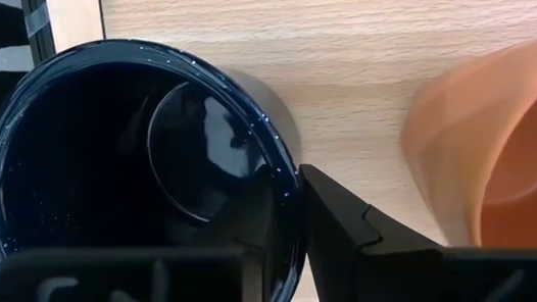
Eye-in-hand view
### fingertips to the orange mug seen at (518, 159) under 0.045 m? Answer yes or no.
No.

